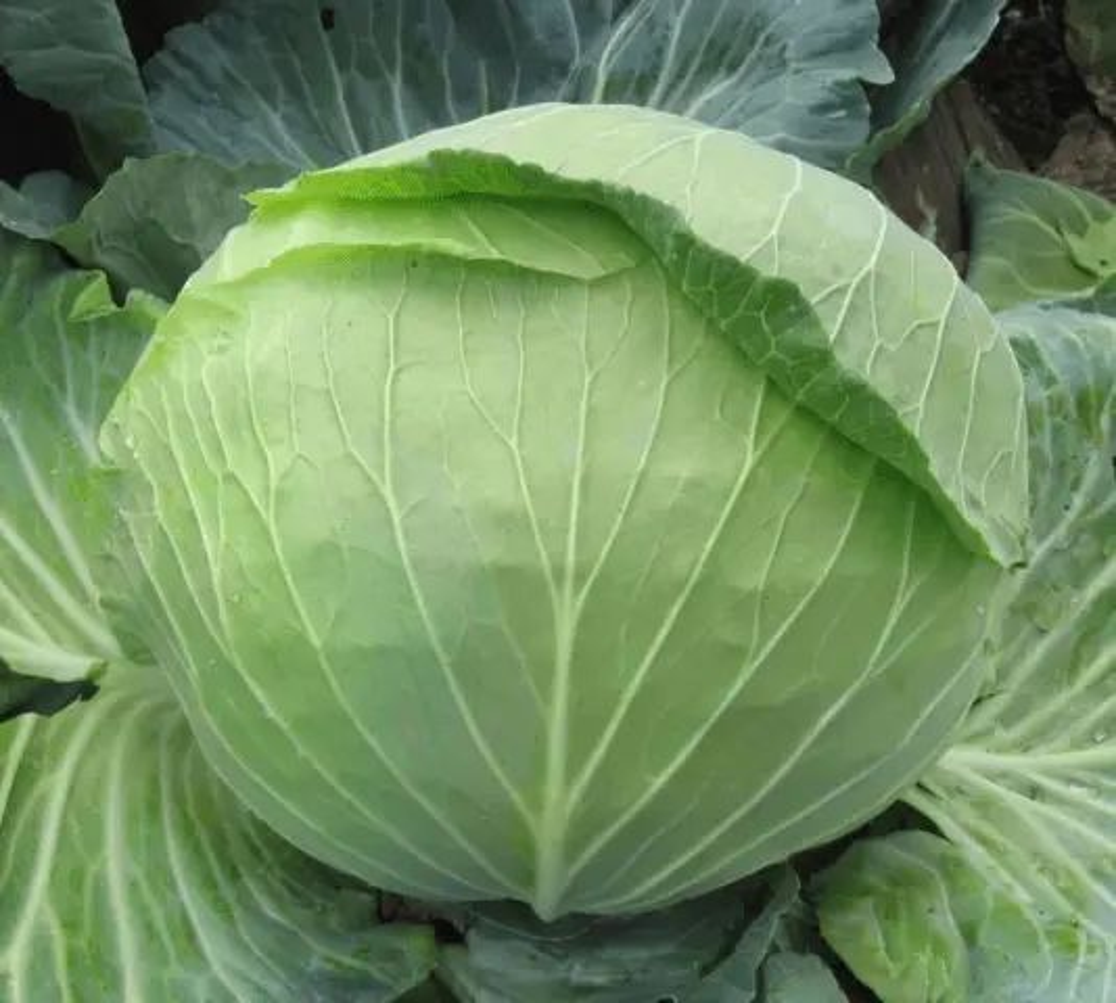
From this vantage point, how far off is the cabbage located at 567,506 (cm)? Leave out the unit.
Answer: 49.9
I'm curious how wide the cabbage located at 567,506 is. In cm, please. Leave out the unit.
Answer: 22.0
